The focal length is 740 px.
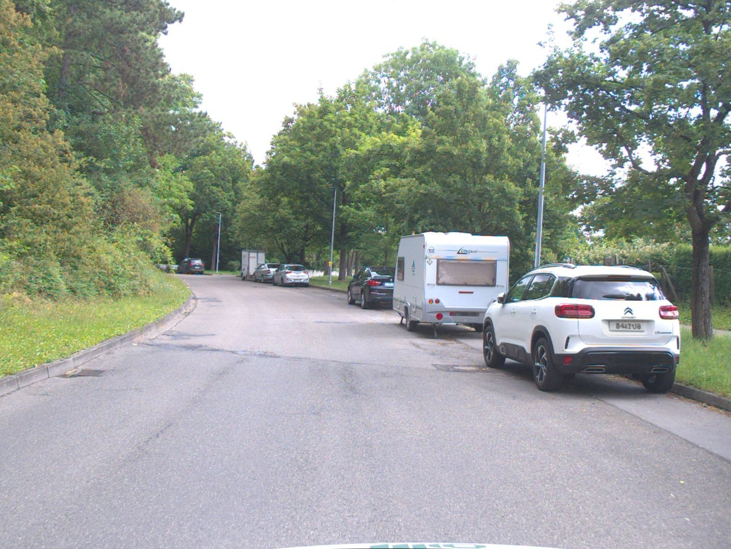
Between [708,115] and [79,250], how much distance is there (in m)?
14.1

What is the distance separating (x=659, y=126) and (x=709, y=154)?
103 cm

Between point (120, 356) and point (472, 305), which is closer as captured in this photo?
point (120, 356)

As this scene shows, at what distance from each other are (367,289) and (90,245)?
11.7m

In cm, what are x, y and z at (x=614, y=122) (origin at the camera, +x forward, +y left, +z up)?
(1474, -503, 292)

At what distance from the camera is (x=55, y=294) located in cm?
1626

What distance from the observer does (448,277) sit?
1789 centimetres

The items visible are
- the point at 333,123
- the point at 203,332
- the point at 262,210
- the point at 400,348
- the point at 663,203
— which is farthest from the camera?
the point at 262,210

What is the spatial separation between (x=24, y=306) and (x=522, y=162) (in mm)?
17819

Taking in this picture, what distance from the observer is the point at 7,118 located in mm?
15126

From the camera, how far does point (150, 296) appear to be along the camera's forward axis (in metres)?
24.2

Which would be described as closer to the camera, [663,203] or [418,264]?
[663,203]

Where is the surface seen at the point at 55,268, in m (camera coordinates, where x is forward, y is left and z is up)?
(16.38, 6.79, 0.12)

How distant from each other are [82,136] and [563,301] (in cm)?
2135

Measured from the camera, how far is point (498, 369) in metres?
12.1

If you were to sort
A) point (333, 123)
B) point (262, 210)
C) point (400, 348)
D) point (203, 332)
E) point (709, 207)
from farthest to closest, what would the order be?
point (262, 210) > point (333, 123) > point (203, 332) > point (709, 207) > point (400, 348)

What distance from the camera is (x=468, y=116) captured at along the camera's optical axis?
2775 cm

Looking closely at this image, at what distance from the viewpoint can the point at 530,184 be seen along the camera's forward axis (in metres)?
26.7

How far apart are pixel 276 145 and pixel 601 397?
4415 cm

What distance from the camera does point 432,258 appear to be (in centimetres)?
1778

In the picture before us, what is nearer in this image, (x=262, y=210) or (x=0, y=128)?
(x=0, y=128)

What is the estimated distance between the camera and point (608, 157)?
16699 millimetres

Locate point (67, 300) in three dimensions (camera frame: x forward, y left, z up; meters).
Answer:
(16.98, 6.76, -0.56)
